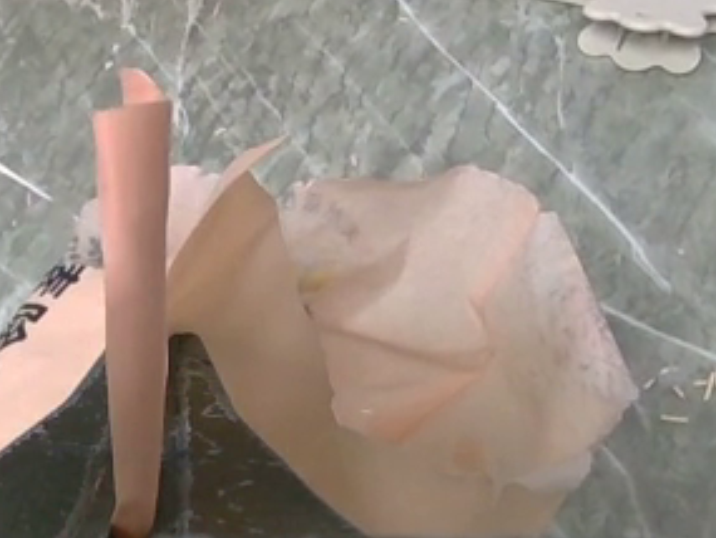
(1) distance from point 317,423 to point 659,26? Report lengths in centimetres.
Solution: 27.5 cm
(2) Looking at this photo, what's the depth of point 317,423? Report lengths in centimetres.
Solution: 17.3 cm
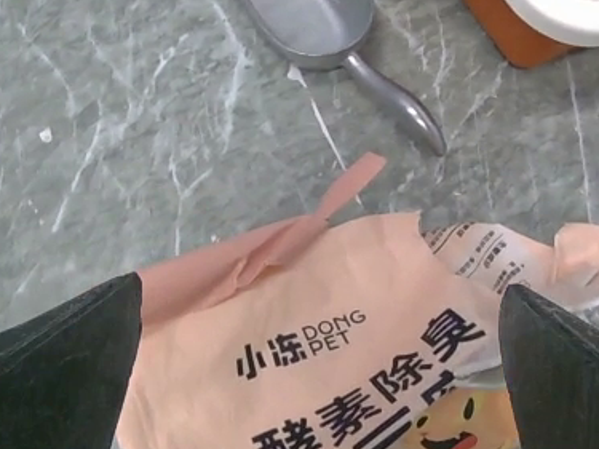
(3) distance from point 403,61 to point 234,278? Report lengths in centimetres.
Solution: 27.0 cm
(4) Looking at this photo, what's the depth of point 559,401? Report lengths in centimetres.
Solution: 10.4 cm
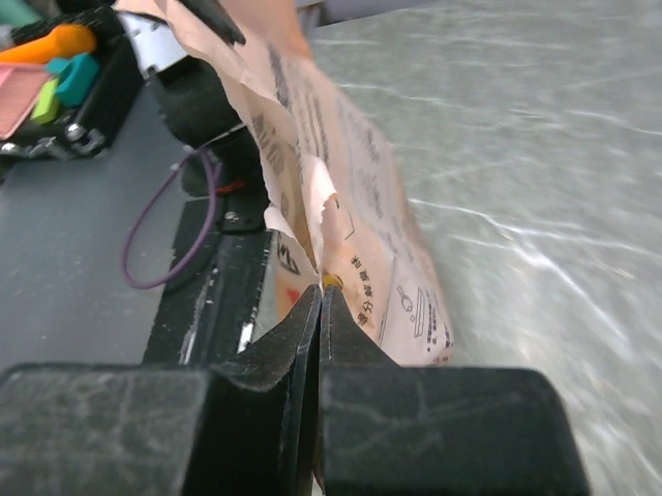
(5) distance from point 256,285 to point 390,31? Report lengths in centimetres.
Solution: 38.8 cm
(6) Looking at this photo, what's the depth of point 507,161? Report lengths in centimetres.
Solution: 40.1 cm
